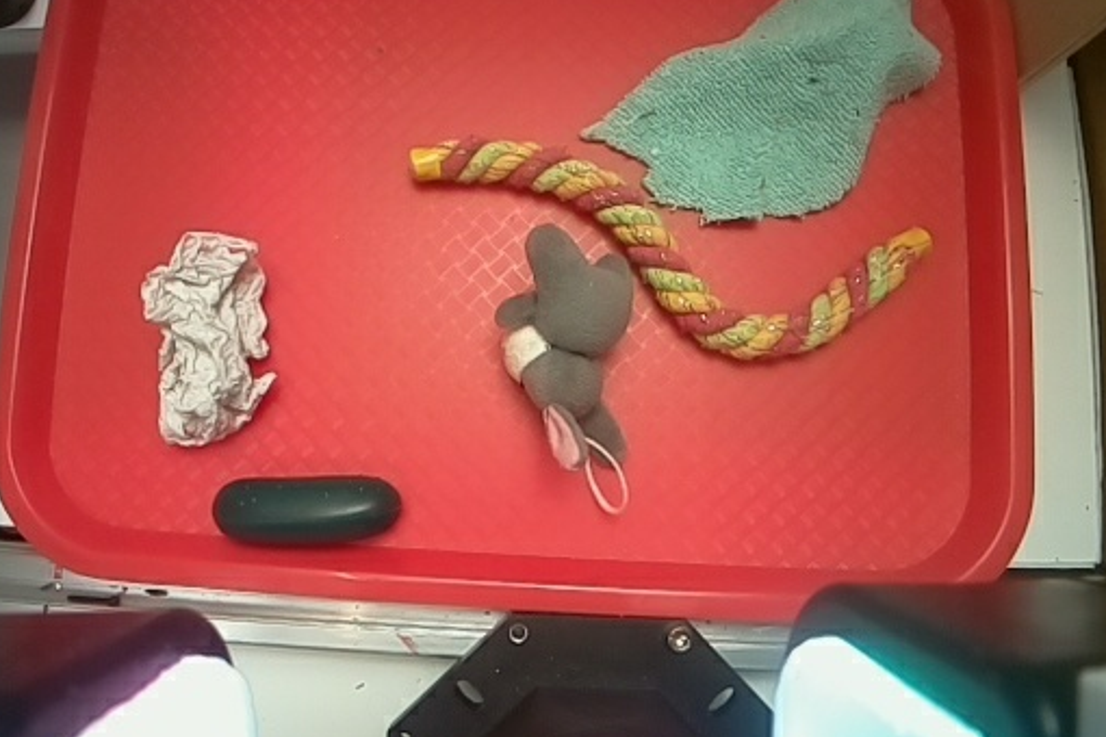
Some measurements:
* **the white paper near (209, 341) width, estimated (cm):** 4
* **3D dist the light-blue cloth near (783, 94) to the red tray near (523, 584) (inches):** 9
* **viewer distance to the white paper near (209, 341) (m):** 0.25
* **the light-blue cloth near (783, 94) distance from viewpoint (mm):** 286
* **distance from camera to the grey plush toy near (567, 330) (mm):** 255
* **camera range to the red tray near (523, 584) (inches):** 11
